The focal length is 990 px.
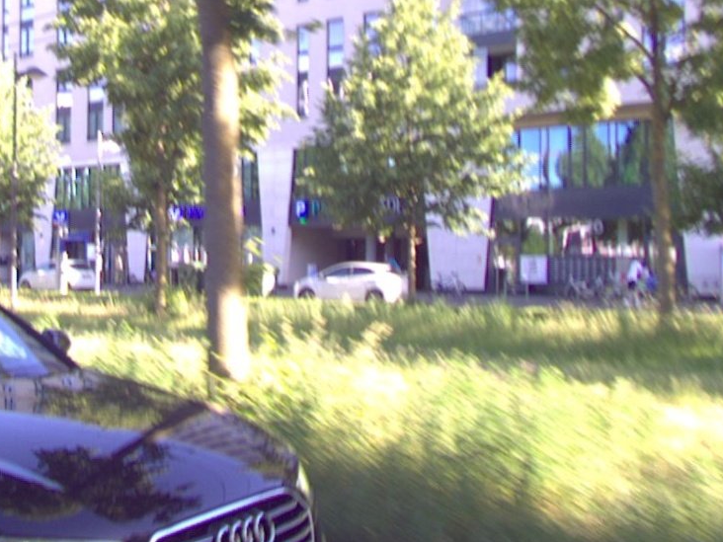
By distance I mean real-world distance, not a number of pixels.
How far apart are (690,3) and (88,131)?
4609 cm

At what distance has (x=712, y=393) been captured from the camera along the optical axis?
10926 millimetres

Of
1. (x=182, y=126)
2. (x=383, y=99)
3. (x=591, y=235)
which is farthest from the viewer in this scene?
(x=591, y=235)

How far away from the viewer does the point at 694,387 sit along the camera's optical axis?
1182 centimetres

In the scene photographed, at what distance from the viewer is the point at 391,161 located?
3043cm

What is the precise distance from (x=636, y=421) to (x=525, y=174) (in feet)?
81.1

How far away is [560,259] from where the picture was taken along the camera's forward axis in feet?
153

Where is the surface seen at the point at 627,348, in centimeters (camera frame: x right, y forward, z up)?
(362, 1510, -106)

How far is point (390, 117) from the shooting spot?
2986 cm

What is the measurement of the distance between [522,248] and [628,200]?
4480mm

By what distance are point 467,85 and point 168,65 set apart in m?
12.7

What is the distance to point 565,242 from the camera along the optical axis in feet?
145

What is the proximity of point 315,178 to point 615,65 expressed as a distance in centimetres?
1503

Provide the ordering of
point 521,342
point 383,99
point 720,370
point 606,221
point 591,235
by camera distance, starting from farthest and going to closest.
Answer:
point 591,235
point 606,221
point 383,99
point 521,342
point 720,370

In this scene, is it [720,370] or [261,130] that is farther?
[261,130]

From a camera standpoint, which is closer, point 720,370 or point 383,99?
point 720,370

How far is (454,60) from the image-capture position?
97.9 ft

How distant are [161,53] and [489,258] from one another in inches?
1040

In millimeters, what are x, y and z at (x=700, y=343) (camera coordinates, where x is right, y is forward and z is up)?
(4617, 15239, -966)

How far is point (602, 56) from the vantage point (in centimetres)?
1573

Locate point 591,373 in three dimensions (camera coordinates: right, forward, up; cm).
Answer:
(269, 1297, -121)

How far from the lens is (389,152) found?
33102mm

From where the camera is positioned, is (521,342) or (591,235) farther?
(591,235)
